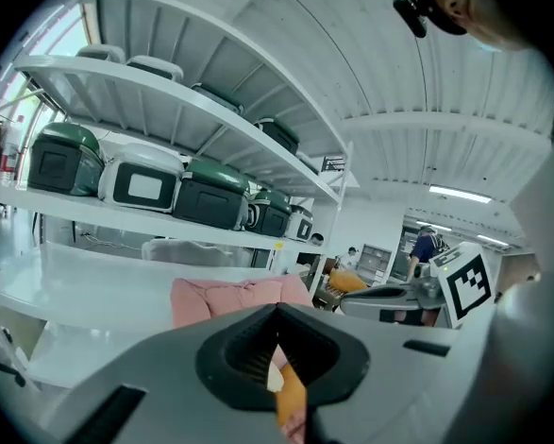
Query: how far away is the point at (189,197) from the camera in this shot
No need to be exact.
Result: about 50 centimetres
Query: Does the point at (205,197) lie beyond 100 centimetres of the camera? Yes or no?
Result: no
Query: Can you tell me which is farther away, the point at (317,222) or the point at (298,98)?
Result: the point at (317,222)
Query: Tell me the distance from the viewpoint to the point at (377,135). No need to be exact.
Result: about 176 centimetres
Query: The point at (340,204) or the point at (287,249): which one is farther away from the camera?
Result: the point at (340,204)
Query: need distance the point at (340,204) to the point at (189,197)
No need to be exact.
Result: about 109 centimetres
